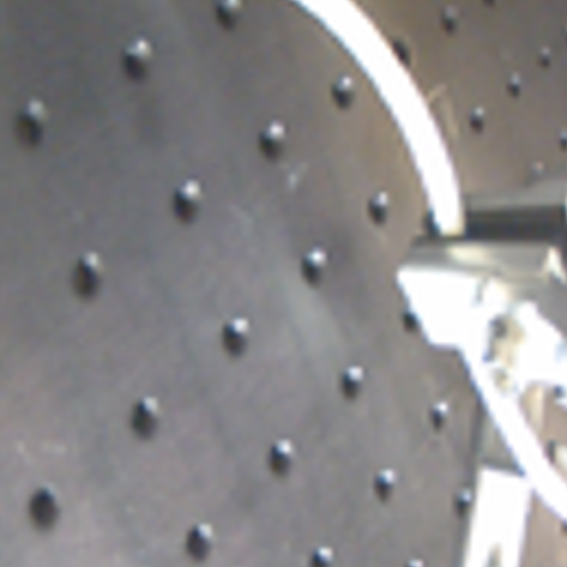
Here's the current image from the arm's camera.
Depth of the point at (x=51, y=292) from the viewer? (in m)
Approximately 0.115m
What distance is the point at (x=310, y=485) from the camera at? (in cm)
Approximately 14.9cm
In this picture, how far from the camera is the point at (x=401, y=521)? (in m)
Approximately 0.167m
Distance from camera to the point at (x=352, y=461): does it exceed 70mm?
Yes
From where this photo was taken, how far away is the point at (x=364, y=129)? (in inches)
Approximately 6.3in
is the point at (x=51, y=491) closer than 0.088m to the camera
No
